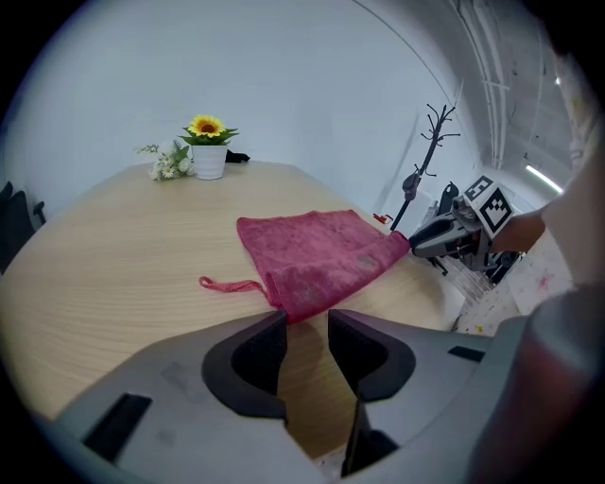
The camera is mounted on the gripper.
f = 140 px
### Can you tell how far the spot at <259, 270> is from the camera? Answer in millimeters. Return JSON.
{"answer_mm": 147}

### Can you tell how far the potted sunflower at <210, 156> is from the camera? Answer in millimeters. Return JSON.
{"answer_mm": 309}

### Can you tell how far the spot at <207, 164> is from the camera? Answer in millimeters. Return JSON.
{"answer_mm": 320}

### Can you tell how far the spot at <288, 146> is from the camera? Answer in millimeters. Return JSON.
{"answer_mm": 794}

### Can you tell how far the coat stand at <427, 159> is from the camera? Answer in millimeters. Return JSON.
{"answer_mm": 979}

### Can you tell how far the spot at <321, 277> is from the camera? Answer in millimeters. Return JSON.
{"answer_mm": 132}

